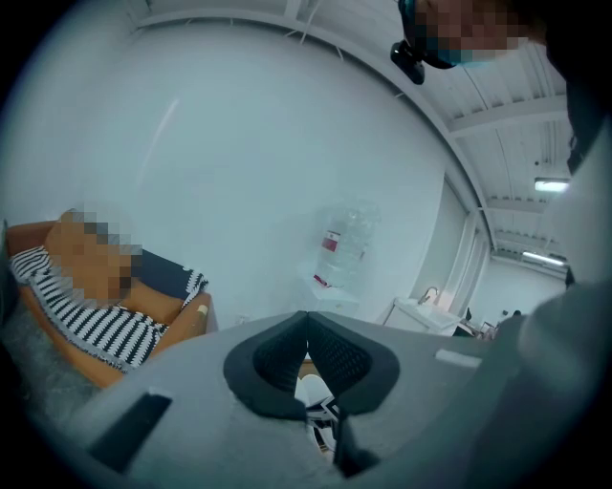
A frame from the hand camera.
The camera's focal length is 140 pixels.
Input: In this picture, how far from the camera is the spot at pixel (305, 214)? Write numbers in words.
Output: Ninety centimetres
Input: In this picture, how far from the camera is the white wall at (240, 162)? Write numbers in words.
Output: Seventy-five centimetres
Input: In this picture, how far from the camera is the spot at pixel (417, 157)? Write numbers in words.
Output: One hundred twelve centimetres
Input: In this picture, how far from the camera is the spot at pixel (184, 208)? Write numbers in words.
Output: Seventy centimetres
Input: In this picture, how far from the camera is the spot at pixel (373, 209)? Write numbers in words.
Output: Seventy-six centimetres
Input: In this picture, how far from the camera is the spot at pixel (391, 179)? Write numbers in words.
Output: One hundred five centimetres
